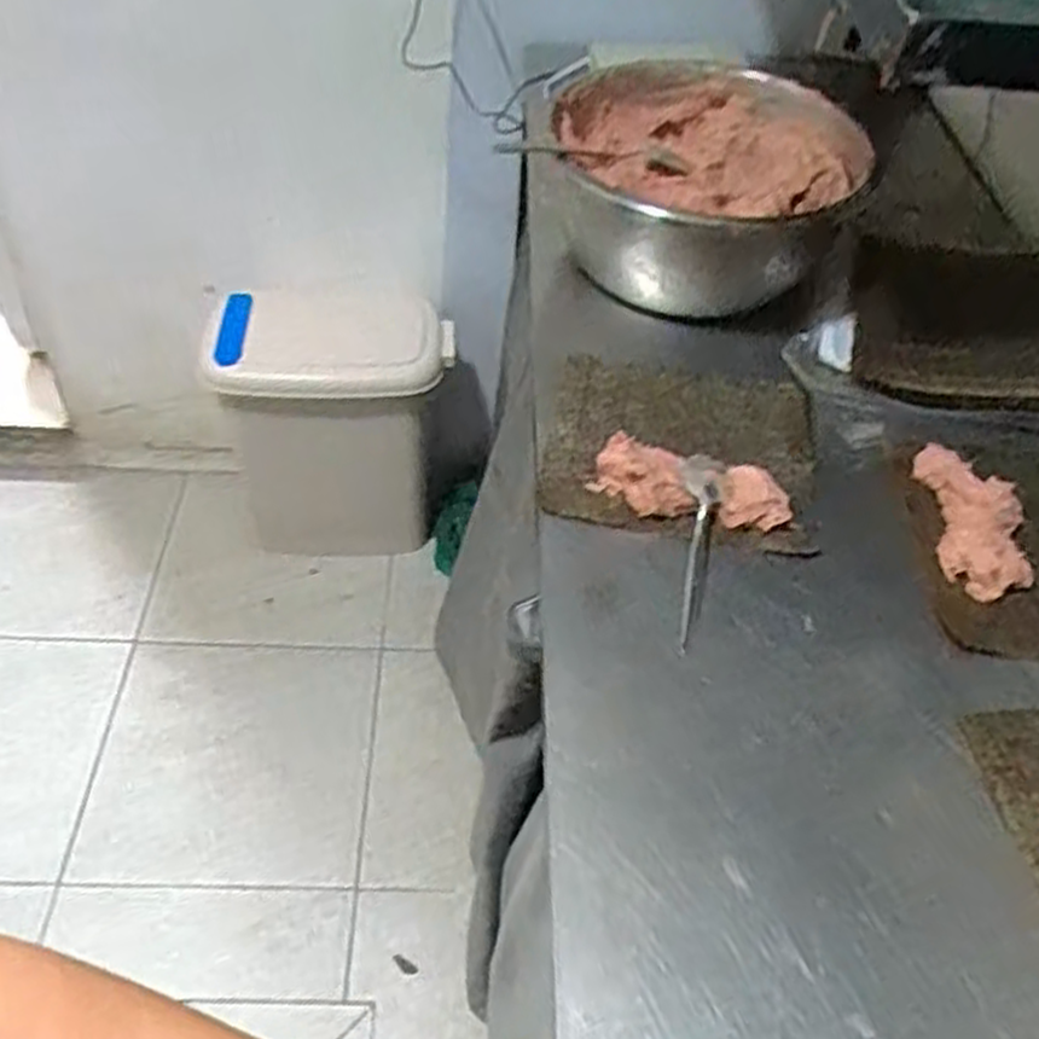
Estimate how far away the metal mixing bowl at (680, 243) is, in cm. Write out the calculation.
Edges: (559, 164), (876, 164)
Physical span parallel to the image plane ≈ 28.3 cm
Span in pixels = 876 - 559 = 317 px
Focal length ≈ 950 px
Distance from the camera = focal length · physical span / span in pixels = 950 · 28.3 / 317 = 84.8 cm
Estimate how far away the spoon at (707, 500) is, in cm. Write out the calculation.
Edges: (687, 457), (683, 655)
Physical span parallel to the image plane ≈ 13.4 cm
Span in pixels = √((687 - 683)² + (655 - 457)²) = 198 px
Distance from the camera = focal length · physical span / span in pixels = 950 · 13.4 / 198 = 64.3 cm
